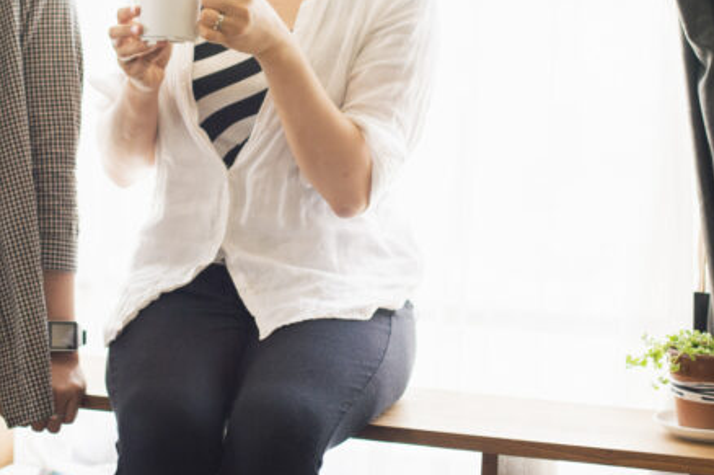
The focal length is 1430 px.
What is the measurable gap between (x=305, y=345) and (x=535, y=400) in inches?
19.8

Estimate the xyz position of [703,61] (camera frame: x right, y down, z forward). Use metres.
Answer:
(0.49, -0.25, 2.09)

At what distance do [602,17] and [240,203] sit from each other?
722 mm

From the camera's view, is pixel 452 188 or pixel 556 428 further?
pixel 452 188

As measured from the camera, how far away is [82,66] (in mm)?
1923

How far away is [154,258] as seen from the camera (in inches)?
75.2

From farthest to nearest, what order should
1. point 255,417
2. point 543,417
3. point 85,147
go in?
point 85,147 > point 543,417 > point 255,417

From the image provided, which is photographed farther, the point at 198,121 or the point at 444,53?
the point at 444,53

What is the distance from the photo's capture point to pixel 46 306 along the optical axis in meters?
1.85

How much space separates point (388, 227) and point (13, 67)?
553mm

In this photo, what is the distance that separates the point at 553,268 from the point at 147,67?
2.62 feet

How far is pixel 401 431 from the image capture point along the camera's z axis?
190cm

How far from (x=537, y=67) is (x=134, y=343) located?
32.4 inches

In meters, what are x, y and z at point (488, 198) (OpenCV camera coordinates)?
(0.21, -0.06, 2.32)

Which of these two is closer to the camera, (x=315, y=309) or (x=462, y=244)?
(x=315, y=309)

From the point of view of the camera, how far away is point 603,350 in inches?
90.5

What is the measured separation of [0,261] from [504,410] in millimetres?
739

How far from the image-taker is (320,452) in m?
1.70

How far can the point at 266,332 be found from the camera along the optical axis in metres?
1.82

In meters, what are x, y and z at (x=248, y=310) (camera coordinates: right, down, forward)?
(-0.14, 0.10, 1.86)

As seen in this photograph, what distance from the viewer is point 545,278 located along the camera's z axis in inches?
90.5

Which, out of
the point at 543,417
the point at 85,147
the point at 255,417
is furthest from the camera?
the point at 85,147

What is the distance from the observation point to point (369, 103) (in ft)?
6.06
